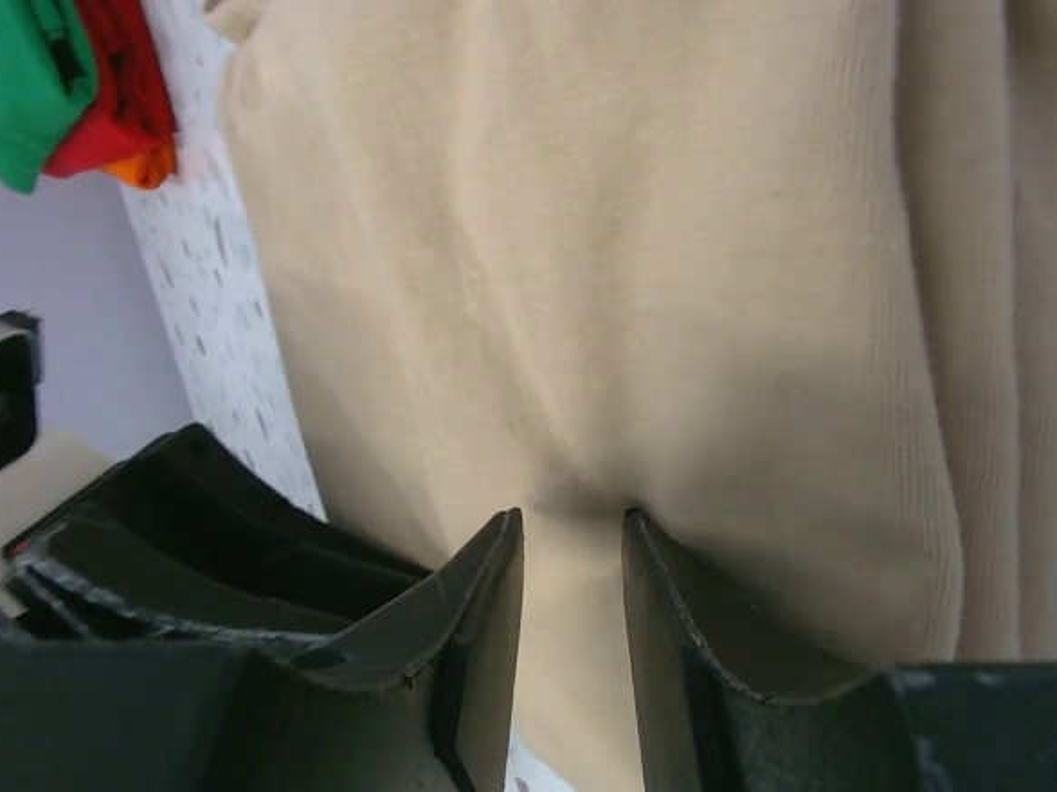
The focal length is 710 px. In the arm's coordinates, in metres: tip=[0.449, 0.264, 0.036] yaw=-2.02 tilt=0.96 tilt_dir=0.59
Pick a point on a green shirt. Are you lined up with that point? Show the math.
Green shirt: at (42, 62)
Where the gripper would land, going straight down: (586, 521)
Gap right in the picture: about -0.329 m
Gap up in the picture: about 0.100 m
Picture right, in the arm's axes = (cos(yaw), sin(yaw)) = (cos(-2.02), sin(-2.02)) = (-0.434, -0.901)
Picture up, in the arm's axes = (-sin(yaw), cos(yaw)) = (0.901, -0.434)
Move = gap right * picture right + gap up * picture up = -0.329 * (-0.434, -0.901) + 0.100 * (0.901, -0.434) = (0.233, 0.253) m
Target = tip + move = (0.449, 0.264) + (0.233, 0.253) = (0.682, 0.517) m
Length of the move = sqrt(0.233^2 + 0.253^2) = 0.344 m
Lined up (within 0.02 m)? 0.344 >= 0.02, so no
